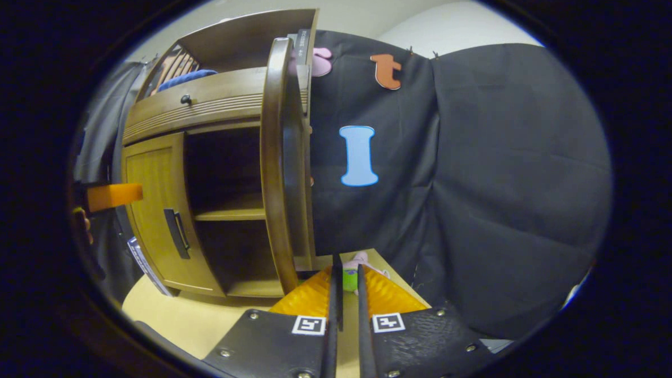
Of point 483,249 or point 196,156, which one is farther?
point 483,249

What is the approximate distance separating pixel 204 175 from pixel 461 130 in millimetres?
1114

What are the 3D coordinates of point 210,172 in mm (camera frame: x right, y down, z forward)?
(-426, -66, 507)

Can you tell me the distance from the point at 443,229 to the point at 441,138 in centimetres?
56.3

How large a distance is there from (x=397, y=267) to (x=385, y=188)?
59.6 centimetres

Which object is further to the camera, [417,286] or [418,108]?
[417,286]

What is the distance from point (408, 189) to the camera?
898 millimetres

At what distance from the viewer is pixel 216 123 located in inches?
10.73

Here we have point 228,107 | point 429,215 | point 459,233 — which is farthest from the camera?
point 429,215

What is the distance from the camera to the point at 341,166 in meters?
0.81

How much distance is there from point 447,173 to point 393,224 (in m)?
0.42

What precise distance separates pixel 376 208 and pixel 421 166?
1.156ft

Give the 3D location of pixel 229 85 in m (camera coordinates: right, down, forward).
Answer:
(-0.219, -0.241, 0.265)

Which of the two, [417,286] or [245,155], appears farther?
[417,286]

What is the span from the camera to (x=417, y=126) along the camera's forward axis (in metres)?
0.81

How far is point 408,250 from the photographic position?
98.2 cm

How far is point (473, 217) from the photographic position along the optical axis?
2.201ft

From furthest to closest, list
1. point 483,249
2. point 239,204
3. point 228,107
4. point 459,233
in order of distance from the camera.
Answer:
point 459,233 > point 483,249 > point 239,204 > point 228,107

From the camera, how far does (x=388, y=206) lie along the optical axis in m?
0.88

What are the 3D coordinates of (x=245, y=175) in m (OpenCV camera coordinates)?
(-0.301, -0.051, 0.550)

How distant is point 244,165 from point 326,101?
0.49 m

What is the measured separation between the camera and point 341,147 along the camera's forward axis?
2.600 feet

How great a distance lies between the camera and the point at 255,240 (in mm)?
665
